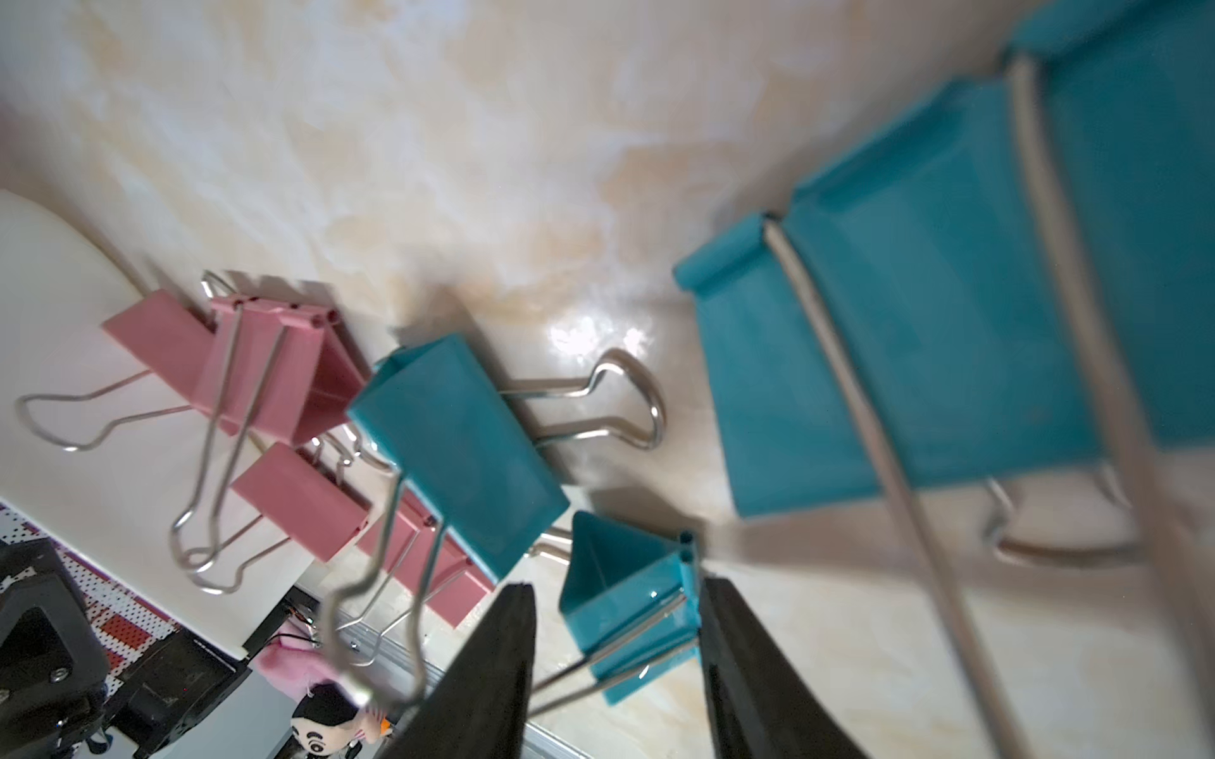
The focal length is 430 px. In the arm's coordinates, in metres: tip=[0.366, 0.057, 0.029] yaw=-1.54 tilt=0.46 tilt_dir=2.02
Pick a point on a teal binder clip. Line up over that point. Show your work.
Teal binder clip: pixel (630, 607)
Going straight down, the gripper lands at: (616, 609)
Offset right in the image: about 0.002 m
Offset up in the image: about -0.001 m
Image right, in the arm's axes = (cos(yaw), sin(yaw)) = (cos(-1.54), sin(-1.54)) = (0.031, -1.000)
Image up, in the arm's axes = (-sin(yaw), cos(yaw)) = (1.000, 0.031)
Move = offset right * image right + offset up * image up = 0.002 * (0.031, -1.000) + (-0.001) * (1.000, 0.031) = (-0.001, -0.002) m
Goal = tip + move = (0.366, 0.057) + (-0.001, -0.002) = (0.365, 0.055) m
Distance to move = sqrt((-0.001)^2 + (-0.002)^2) = 0.002 m
Lined up already (within 0.02 m)? 0.002 < 0.02, so yes
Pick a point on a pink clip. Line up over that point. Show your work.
Pink clip: pixel (285, 488)
Going straight down, the gripper lands at: (616, 609)
Offset right in the image: about -0.161 m
Offset up in the image: about -0.050 m (measured in the arm's xy plane; from this camera angle, the point appears above the landing spot)
Image right, in the arm's axes = (cos(yaw), sin(yaw)) = (cos(-1.54), sin(-1.54)) = (0.031, -1.000)
Image up, in the arm's axes = (-sin(yaw), cos(yaw)) = (1.000, 0.031)
Move = offset right * image right + offset up * image up = -0.161 * (0.031, -1.000) + (-0.050) * (1.000, 0.031) = (-0.055, 0.159) m
Goal = tip + move = (0.366, 0.057) + (-0.055, 0.159) = (0.311, 0.216) m
Distance to move = sqrt((-0.055)^2 + 0.159^2) = 0.168 m
Lined up already (within 0.02 m)? 0.168 >= 0.02, so no
